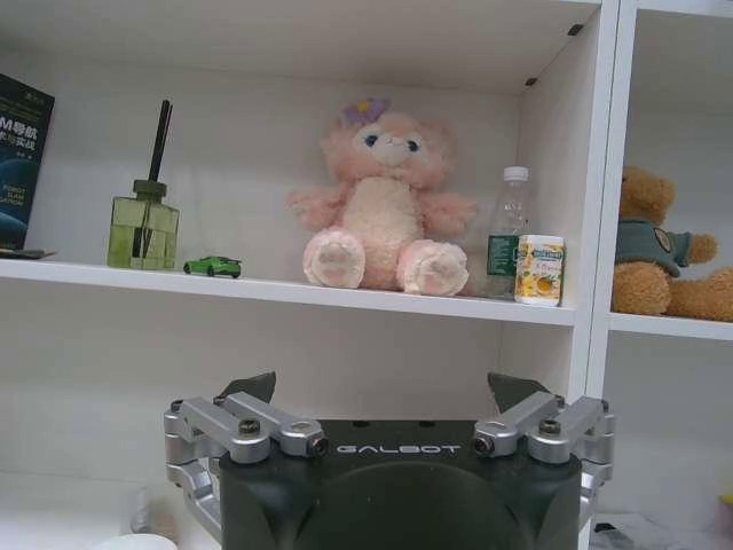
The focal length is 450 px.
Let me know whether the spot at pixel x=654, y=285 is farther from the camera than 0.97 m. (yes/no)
no
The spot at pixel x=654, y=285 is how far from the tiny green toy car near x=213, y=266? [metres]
0.490 m
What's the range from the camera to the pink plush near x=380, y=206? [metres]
0.574 m
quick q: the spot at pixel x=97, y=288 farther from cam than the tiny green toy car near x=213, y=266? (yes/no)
yes
